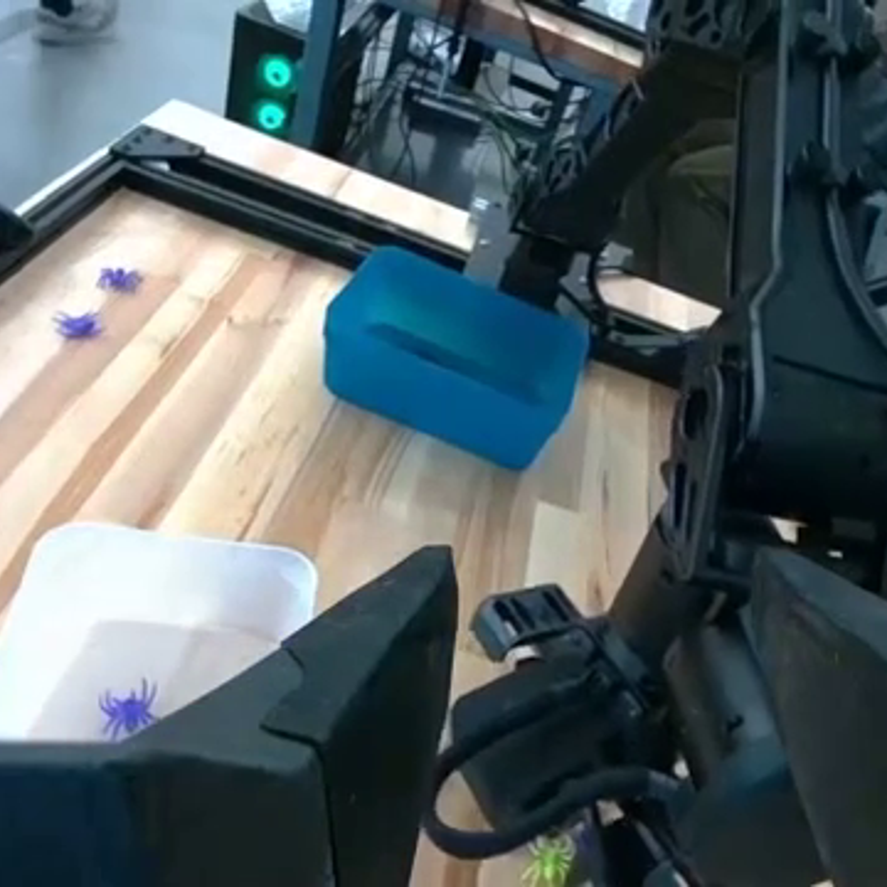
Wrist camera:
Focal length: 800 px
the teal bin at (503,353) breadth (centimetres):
18.3
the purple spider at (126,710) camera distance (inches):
15.1
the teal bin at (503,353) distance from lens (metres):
0.662
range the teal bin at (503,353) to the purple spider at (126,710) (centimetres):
38.6
